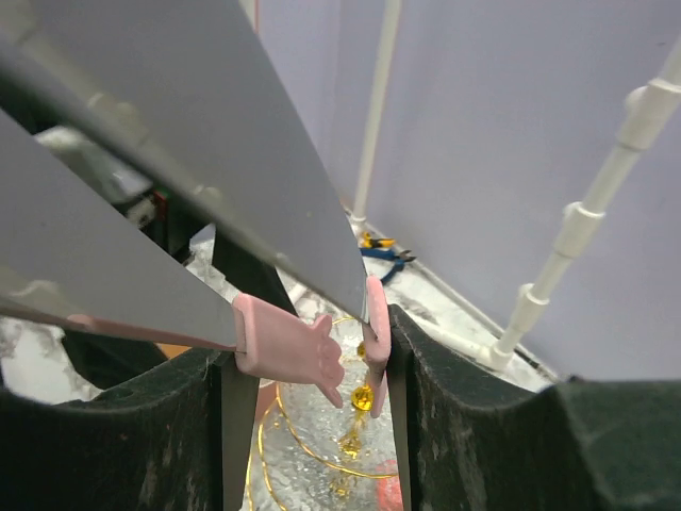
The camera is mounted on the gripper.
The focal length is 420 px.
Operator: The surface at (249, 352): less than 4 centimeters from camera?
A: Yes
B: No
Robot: B
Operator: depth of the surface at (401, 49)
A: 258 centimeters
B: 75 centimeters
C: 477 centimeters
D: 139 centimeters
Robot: B
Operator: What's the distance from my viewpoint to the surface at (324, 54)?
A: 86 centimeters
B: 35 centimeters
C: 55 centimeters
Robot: A
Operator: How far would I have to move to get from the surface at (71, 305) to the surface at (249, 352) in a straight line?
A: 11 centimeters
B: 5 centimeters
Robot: B
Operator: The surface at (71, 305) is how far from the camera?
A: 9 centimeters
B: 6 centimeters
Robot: B
